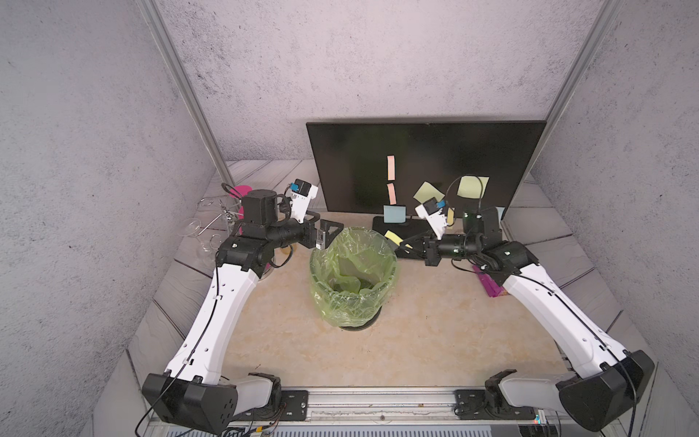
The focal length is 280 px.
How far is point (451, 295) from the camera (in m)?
0.963
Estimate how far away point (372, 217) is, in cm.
119.7
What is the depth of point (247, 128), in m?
0.978
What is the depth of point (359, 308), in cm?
67.9
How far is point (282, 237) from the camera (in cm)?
58.1
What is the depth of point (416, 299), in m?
0.955
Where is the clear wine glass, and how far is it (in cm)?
(192, 226), 80.3 cm
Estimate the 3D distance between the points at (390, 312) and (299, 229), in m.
0.488
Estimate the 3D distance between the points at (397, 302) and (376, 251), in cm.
25.5
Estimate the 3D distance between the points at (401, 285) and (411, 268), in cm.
8.7
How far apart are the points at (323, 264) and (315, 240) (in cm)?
19.4
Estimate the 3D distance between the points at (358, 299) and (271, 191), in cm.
32.1
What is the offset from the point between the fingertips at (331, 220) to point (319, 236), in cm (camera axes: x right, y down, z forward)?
-1.7, 3.7, -8.7
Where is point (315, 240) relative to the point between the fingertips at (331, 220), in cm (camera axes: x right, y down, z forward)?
-2.7, 4.7, -8.1
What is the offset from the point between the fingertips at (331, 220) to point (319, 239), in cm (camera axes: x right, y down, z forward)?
-1.9, 4.4, -8.4
